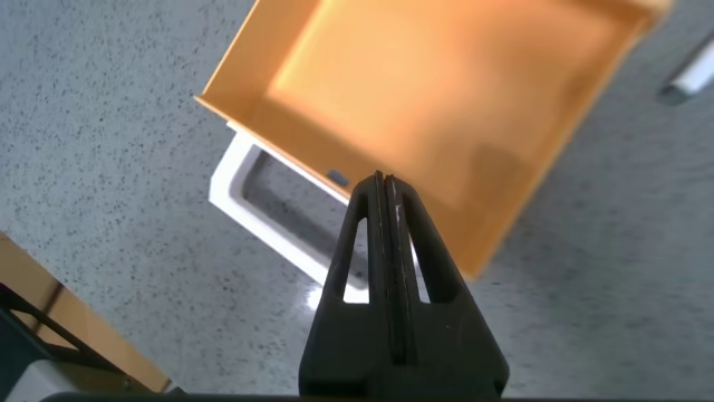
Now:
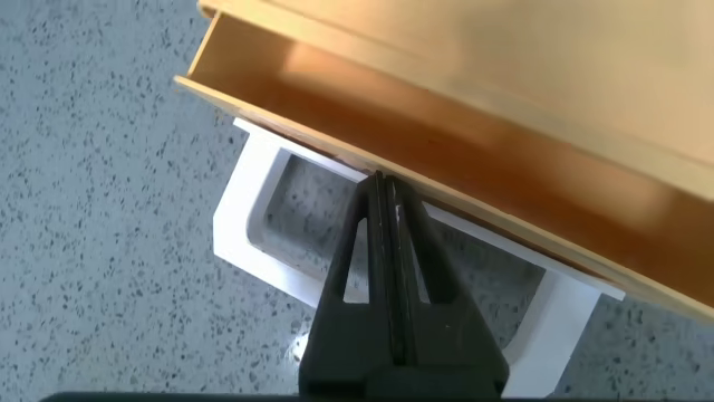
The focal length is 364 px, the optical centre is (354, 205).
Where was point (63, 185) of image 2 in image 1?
[186, 24]
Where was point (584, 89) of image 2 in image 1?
out of view
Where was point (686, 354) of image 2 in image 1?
[605, 157]
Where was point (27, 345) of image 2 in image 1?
[151, 131]
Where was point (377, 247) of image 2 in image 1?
on the gripper
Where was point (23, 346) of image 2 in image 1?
[148, 132]
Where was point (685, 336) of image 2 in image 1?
[606, 146]
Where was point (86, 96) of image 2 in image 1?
out of view
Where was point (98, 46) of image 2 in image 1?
out of view
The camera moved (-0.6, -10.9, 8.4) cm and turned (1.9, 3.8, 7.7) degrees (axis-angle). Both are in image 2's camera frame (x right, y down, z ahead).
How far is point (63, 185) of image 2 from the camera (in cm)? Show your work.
Match in image 1: (186, 24)
Lens distortion: small
Corrected for the turn = (186, 24) rotated by (-1.9, -3.8, -7.7) degrees = (136, 59)
Shift in y = 59 - 185 = -126 px
Pixels from centre = 59 - 205 = -146 px
Depth = (focal length · move down - pixels from centre · move ahead) / shift = (364 · (-10.9) - (-146) · 8.4) / (-126) = (-3967.6 - (-1226.4)) / (-126) = -2741.2 / (-126) = 21.8 cm
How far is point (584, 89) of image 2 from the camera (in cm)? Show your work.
Match in image 1: out of view, so can't triangulate
Depth by eye ≈ 10.4 cm
